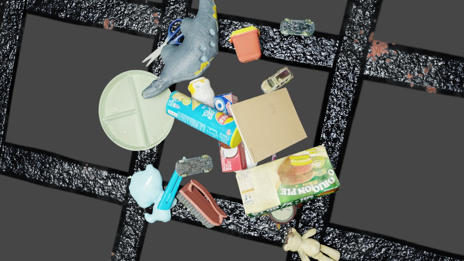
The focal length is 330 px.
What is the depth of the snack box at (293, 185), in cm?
84.7
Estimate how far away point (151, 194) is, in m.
0.923
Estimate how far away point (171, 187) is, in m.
0.926
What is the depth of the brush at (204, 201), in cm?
92.1
